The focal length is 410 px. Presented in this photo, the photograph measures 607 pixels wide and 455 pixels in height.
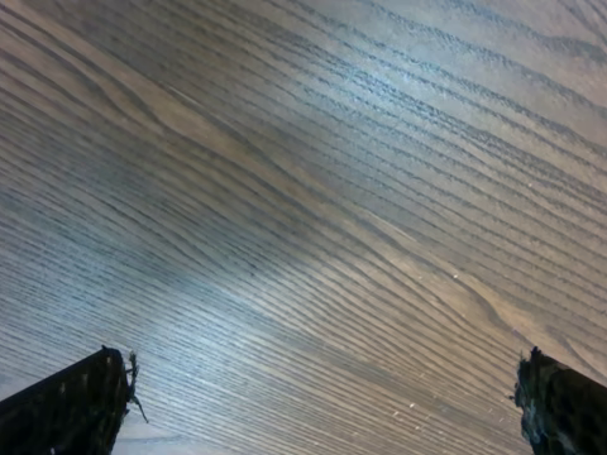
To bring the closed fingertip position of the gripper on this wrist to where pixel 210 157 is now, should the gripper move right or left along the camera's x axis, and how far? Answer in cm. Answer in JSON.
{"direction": "left", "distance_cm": 4.5}

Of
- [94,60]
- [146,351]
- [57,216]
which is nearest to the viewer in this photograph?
[94,60]

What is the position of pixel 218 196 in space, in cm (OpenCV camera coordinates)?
(-3.8, -1.4, 18.6)

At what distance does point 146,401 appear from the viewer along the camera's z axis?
0.224 meters

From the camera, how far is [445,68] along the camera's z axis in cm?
17.3

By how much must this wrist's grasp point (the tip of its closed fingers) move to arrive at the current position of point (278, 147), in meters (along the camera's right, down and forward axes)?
(-0.016, -0.069, 0.085)

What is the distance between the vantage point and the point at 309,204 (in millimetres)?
190

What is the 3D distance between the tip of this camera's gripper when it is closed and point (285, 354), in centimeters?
13.0

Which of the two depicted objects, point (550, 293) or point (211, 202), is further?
point (550, 293)

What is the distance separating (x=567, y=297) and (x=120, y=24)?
0.255 metres

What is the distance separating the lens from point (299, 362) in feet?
0.730

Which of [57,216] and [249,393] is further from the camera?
[249,393]

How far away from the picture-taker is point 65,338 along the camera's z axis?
0.206 meters

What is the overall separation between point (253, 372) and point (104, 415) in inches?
5.46

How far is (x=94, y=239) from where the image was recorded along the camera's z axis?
189 millimetres

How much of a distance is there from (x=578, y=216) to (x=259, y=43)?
0.586 feet

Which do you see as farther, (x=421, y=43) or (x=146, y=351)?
(x=146, y=351)

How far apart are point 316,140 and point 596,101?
133 mm

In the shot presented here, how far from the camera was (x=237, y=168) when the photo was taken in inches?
7.16

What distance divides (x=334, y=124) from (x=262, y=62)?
3.9cm

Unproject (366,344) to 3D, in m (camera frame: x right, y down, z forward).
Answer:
(0.034, 0.064, 0.222)

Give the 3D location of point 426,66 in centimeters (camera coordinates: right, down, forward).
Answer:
(5.3, -6.9, 17.2)

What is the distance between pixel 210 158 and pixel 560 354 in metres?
0.230

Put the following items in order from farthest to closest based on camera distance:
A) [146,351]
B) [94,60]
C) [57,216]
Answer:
[146,351], [57,216], [94,60]

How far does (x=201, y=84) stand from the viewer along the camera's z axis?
168mm

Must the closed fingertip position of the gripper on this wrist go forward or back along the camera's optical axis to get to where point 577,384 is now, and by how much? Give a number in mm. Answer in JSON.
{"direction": "back", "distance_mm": 20}

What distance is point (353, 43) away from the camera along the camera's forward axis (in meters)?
0.167
